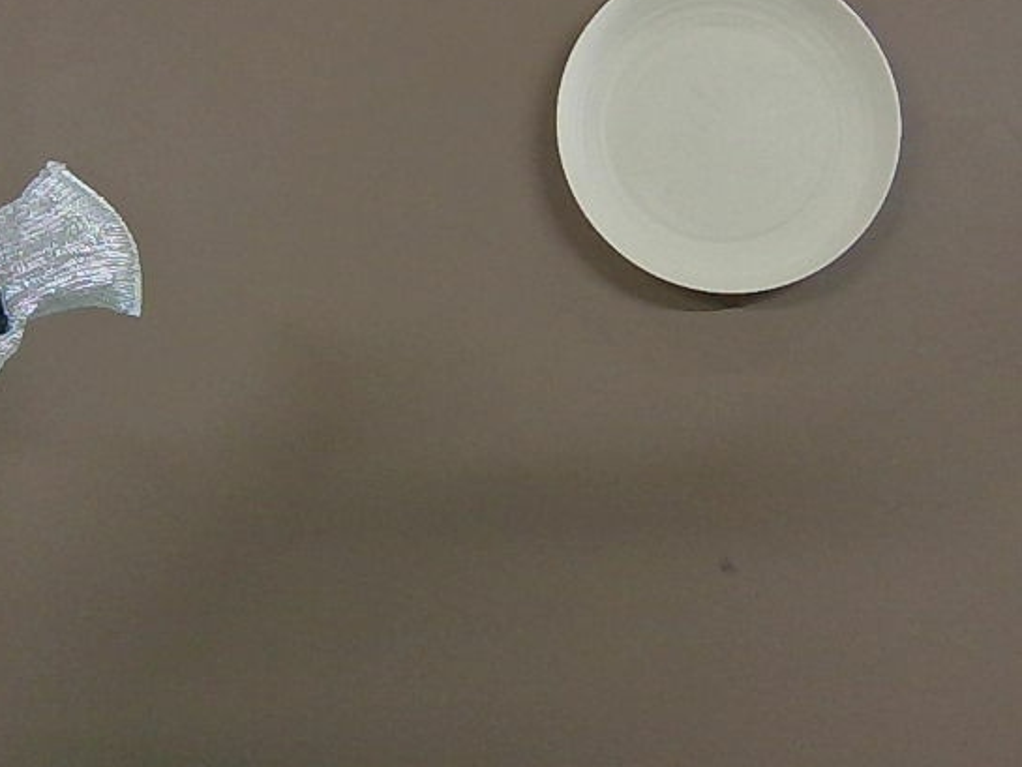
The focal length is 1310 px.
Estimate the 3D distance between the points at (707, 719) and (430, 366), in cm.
28.2
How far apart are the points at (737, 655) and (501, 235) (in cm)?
30.7
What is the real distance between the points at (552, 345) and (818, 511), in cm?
20.0
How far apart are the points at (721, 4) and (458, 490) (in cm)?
36.4
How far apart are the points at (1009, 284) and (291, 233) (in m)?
0.471
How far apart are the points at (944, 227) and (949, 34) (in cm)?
13.2
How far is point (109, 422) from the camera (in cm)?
84.7
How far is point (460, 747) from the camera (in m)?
0.818
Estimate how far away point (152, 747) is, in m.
0.818
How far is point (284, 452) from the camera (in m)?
0.843
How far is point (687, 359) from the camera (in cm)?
84.8
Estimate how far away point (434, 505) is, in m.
0.843
